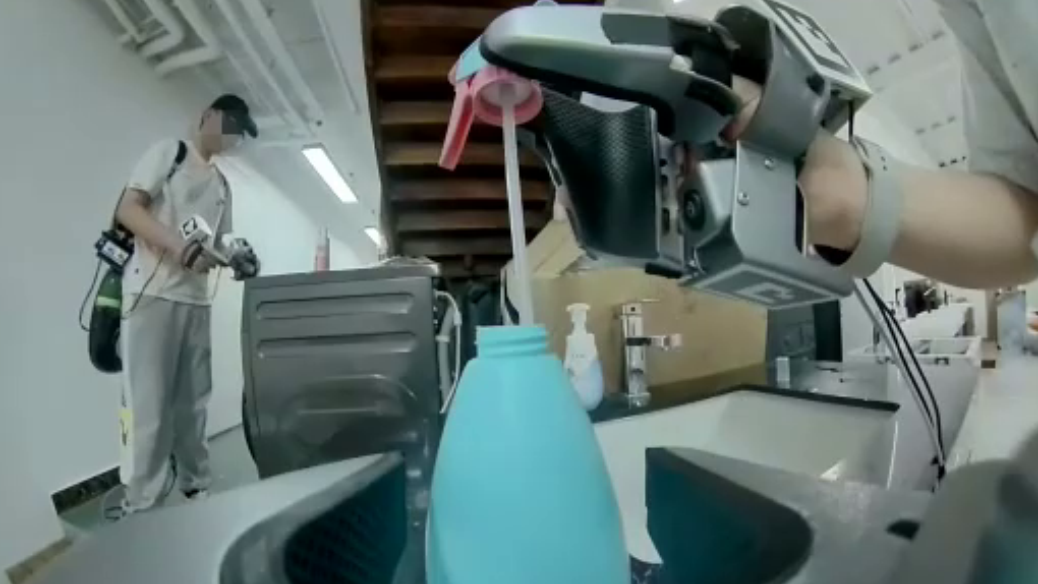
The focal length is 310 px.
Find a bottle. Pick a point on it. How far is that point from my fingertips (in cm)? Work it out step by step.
Where the fingertips would meet: pixel (546, 449), depth ≈ 11.0 cm
Bottle: pixel (583, 363), depth ≈ 47.6 cm
Ahead = object depth − fingertip depth = 47.6 − 11.0 = 36.6 cm
Right of the fingertips ≈ 8.3 cm
Down from the fingertips ≈ 3.4 cm
Distance = √(ahead² + right² + down²) = √(36.6² + 8.3² + 3.4²) = 37.7 cm
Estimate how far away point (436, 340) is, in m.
0.721
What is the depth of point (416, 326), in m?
0.704
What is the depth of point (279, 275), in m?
0.643
